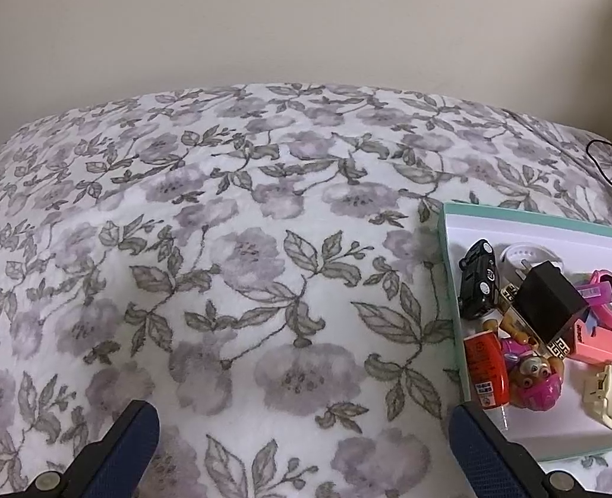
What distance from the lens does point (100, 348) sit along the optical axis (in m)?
0.27

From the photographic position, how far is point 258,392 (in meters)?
0.24

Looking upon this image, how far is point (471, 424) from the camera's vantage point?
90 mm

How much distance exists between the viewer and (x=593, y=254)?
0.32 metres

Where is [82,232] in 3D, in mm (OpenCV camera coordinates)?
(-257, -27, 367)

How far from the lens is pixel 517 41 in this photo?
46.7 centimetres

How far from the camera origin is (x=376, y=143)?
42.8 cm

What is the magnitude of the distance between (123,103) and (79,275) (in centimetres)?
43.3

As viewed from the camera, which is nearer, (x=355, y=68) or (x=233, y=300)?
(x=233, y=300)

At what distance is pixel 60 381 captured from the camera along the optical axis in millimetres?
249

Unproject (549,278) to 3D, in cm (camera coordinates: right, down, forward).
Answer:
(18.4, 1.5, 23.0)

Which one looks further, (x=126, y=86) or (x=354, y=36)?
(x=126, y=86)

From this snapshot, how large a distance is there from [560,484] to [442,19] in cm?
61.9

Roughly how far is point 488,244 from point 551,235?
0.12m

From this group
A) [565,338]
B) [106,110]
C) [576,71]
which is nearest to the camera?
[565,338]

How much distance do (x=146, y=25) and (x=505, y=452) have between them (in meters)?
0.74

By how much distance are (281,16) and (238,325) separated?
50.0 cm

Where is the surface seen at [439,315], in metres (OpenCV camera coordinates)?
(0.109, 0.052, 0.280)

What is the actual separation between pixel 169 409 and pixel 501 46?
2.224ft

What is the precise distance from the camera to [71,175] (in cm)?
45.6

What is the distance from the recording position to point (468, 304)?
260 millimetres

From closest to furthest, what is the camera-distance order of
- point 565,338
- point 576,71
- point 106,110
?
point 565,338 < point 576,71 < point 106,110

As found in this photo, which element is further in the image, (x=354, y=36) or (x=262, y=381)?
(x=354, y=36)
